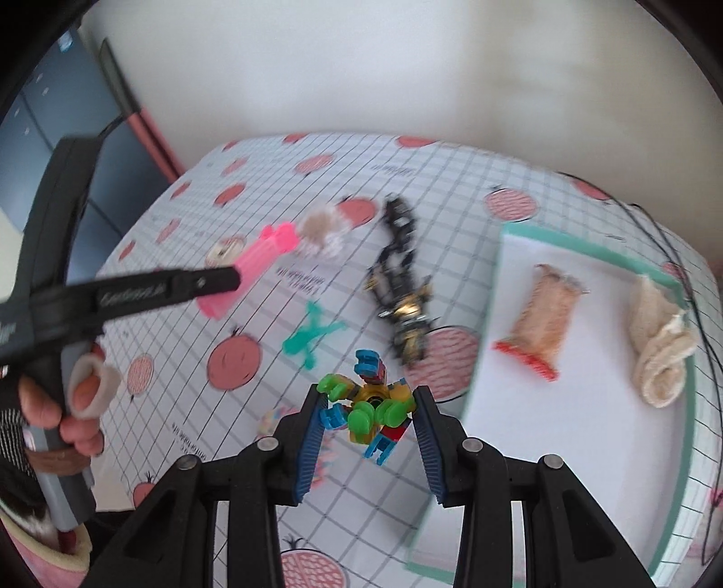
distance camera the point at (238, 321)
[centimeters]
approx. 28.2 cm
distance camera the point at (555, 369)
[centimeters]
approx. 18.3 cm
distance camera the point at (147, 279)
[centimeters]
approx. 9.2 cm
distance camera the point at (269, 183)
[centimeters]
approx. 42.6 cm
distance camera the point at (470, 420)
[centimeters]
approx. 18.4 cm
